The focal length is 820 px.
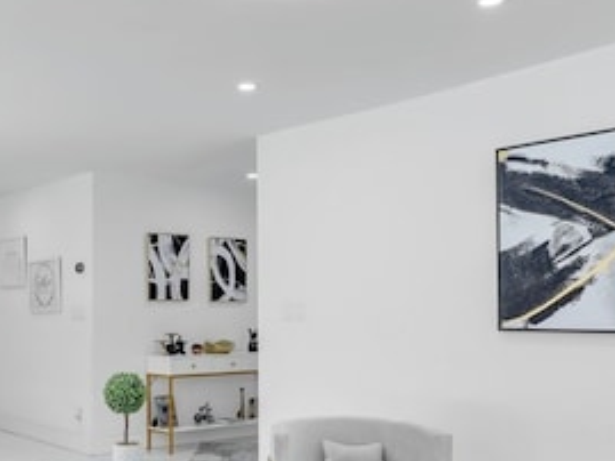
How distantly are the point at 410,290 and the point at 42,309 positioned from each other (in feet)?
15.0

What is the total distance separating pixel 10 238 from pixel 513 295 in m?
6.10

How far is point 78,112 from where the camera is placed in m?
5.32

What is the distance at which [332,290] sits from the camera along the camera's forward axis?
5.42 m

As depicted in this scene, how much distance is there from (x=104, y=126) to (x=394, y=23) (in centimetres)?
264

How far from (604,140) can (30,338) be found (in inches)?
244

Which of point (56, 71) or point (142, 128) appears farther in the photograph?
point (142, 128)

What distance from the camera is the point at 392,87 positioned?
4.83 m

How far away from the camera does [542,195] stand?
434 centimetres

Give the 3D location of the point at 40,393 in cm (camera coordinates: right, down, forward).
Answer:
(-271, 166, 808)

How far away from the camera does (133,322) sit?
762cm

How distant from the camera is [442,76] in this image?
463 centimetres

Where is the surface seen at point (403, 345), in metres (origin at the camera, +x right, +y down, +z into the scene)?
(0.58, 0.70, 4.95)

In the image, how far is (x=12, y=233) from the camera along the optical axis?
8.69 m

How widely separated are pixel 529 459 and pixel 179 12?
2838 millimetres

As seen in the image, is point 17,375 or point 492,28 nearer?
point 492,28

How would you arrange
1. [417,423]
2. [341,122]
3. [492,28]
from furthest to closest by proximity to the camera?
[341,122], [417,423], [492,28]

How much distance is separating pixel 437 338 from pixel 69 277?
166 inches

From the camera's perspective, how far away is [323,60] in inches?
170

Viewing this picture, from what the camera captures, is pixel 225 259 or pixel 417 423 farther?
pixel 225 259

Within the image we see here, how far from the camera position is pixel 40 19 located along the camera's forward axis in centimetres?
364

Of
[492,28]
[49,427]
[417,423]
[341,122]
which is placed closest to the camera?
[492,28]

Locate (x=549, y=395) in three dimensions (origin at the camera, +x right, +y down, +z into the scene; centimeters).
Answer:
(125, 86, 425)
